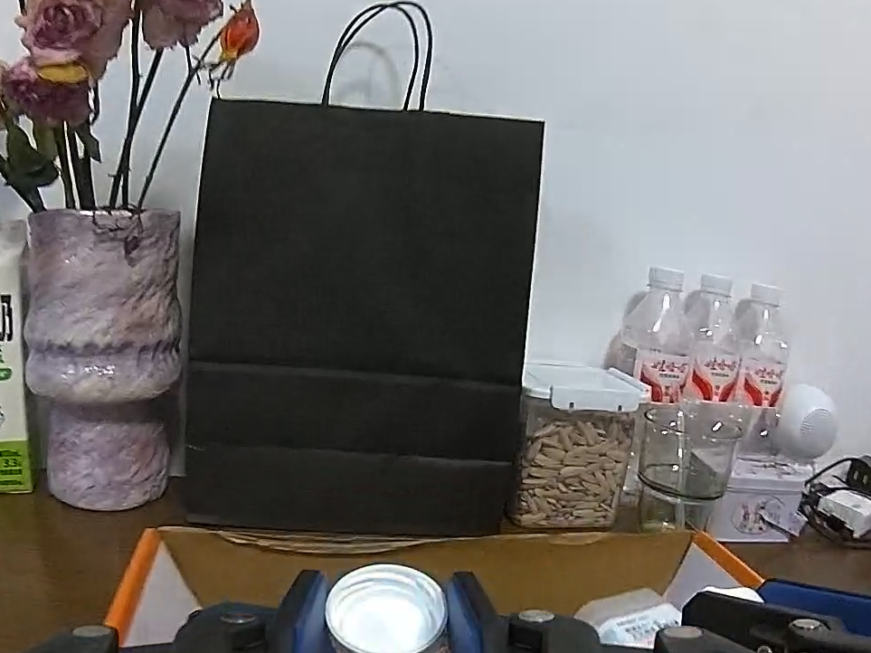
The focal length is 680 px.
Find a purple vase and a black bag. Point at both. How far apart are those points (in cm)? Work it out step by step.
Purple vase: pixel (105, 320), depth ~ 46.2 cm
Black bag: pixel (361, 247), depth ~ 48.1 cm
Offset across the image ~ 19.5 cm
Depth offset = 48.1 - 46.2 = 1.9 cm
Total distance = sqrt(offset across the image**2 + depth offset**2) = sqrt(19.5**2 + 1.9**2) = 19.6 cm
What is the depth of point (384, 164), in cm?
46.8
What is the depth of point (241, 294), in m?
0.482
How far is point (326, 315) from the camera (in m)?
0.491
